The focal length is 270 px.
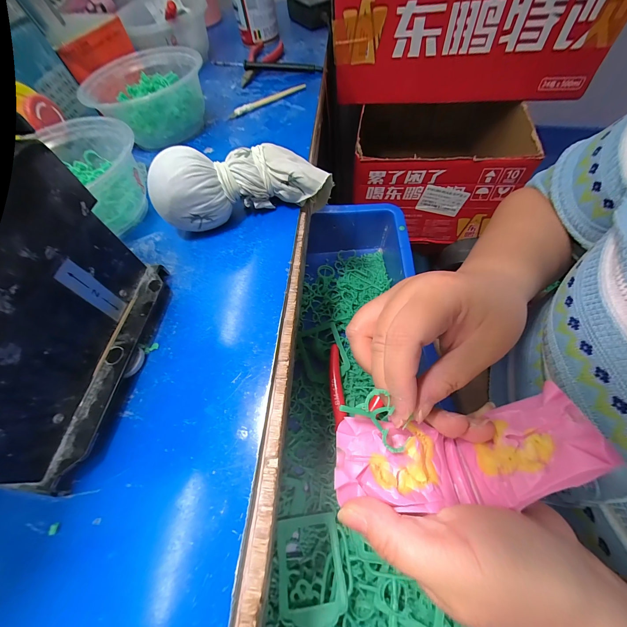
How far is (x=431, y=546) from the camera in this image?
0.116m

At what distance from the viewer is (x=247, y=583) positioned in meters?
0.135

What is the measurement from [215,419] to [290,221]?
174 millimetres

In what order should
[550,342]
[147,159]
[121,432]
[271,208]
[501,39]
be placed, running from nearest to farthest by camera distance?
1. [121,432]
2. [550,342]
3. [271,208]
4. [147,159]
5. [501,39]

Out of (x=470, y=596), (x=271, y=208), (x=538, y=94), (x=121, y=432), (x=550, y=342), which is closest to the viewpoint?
(x=470, y=596)

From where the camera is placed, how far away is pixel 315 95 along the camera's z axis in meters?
0.355

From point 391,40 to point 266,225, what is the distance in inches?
16.43

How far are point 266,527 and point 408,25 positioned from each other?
24.24 inches

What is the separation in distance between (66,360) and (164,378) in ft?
0.175

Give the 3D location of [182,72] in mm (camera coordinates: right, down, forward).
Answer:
(-160, -296, 336)

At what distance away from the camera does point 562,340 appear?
0.601 feet

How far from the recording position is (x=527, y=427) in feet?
0.468

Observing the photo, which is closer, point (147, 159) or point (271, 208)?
point (271, 208)

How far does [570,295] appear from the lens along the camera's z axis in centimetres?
18.7

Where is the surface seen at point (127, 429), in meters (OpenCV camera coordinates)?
(-0.119, 0.074, 0.175)

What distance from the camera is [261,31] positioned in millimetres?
436

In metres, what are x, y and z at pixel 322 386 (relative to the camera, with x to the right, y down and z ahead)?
(0.010, 0.084, 0.313)

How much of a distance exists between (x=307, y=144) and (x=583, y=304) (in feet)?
0.929

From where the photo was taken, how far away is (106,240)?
18.3 cm

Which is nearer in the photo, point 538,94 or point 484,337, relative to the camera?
point 484,337

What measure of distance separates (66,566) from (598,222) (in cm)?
41.9

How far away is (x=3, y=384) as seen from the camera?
13.2 cm

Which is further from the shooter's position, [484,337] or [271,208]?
[271,208]
